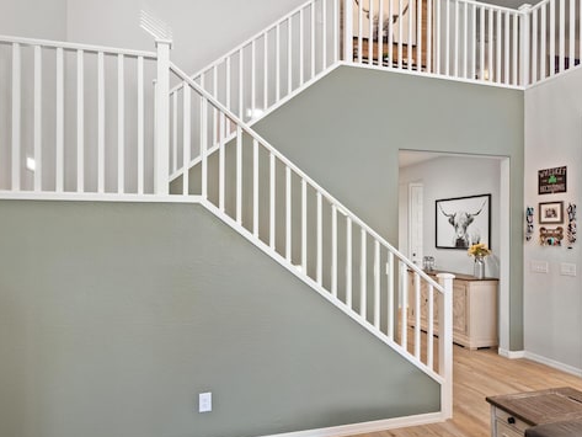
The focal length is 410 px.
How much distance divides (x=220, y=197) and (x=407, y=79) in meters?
2.72

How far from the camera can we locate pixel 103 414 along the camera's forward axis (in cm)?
243

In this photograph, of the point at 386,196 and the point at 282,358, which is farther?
the point at 386,196

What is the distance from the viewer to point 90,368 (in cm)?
242

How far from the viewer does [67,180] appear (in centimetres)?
415

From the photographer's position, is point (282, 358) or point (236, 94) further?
point (236, 94)

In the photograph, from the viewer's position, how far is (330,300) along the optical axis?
2846 mm

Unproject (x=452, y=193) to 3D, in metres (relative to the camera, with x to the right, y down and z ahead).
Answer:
(2.49, -0.38, 6.34)

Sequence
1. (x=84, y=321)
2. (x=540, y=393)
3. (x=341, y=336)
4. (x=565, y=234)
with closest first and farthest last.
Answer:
(x=540, y=393) → (x=84, y=321) → (x=341, y=336) → (x=565, y=234)

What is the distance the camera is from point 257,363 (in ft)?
8.85

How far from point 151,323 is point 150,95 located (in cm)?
298

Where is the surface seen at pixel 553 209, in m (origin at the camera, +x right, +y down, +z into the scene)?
(2.78, -0.09, 4.34)

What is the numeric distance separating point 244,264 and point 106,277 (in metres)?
0.84

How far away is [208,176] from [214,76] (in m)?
0.92

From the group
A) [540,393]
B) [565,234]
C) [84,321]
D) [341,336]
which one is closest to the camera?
[540,393]

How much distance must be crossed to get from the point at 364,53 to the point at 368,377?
399 centimetres

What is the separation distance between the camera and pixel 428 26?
14.5 ft

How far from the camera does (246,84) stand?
4.64 m

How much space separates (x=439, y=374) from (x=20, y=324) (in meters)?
2.88

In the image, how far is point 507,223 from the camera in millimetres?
4744

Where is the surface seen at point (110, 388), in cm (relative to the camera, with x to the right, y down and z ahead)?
(-110, 103, 245)

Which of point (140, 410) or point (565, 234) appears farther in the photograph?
point (565, 234)

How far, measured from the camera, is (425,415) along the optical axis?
3.01m
